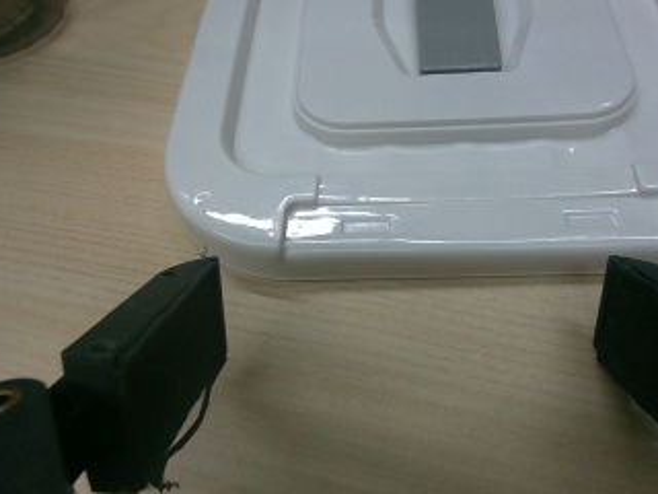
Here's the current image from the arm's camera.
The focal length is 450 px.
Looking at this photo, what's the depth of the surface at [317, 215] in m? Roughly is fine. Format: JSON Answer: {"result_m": 0.11}
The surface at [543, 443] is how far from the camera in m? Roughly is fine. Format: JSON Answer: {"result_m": 0.09}
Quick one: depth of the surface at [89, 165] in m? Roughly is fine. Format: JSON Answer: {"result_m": 0.15}
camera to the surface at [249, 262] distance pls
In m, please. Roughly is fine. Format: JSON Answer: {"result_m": 0.11}
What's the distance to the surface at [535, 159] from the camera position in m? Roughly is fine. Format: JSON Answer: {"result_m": 0.12}
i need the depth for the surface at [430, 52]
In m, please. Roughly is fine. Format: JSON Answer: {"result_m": 0.13}
